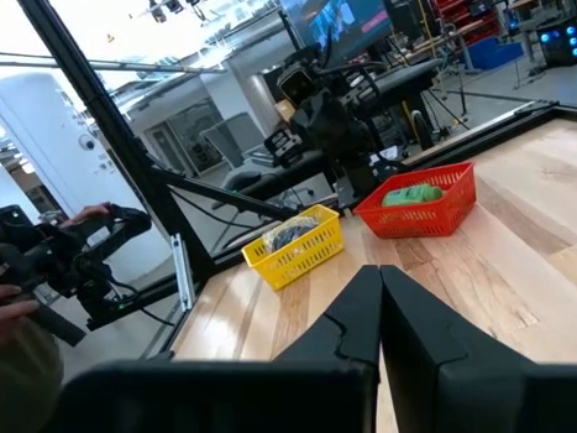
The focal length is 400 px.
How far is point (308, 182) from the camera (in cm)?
110.0
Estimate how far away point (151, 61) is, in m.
4.024
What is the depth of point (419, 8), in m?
4.454
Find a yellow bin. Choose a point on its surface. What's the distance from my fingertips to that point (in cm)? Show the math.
Where the fingertips would meet: pixel (379, 280), depth ≈ 10.9 cm
Yellow bin: pixel (284, 265), depth ≈ 59.4 cm
Ahead = object depth - fingertip depth = 59.4 - 10.9 = 48.5 cm
Right of the fingertips ≈ -9.3 cm
Down from the fingertips ≈ 6.0 cm
Straight-line distance = sqrt(ahead^2 + right^2 + down^2) = sqrt(48.5^2 + (-9.3)^2 + 6.0^2) = 49.7 cm
